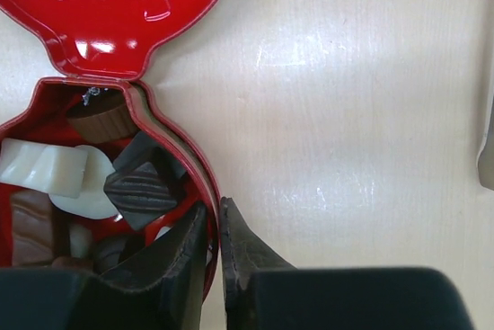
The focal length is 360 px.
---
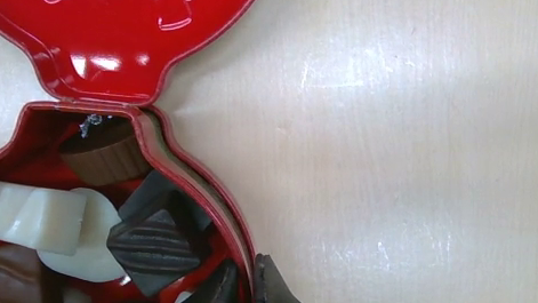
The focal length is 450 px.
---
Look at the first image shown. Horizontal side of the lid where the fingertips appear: right
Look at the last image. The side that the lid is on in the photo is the left.
